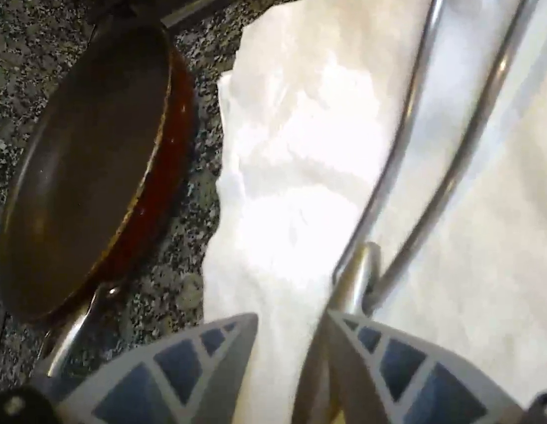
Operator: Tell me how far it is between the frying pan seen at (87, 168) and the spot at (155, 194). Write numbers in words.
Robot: Thirteen centimetres.
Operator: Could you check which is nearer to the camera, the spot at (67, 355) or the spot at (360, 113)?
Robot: The spot at (360, 113).
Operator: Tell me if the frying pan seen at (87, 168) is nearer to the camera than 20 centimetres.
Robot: No.
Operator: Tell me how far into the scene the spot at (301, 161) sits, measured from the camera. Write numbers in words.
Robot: Fifteen centimetres.
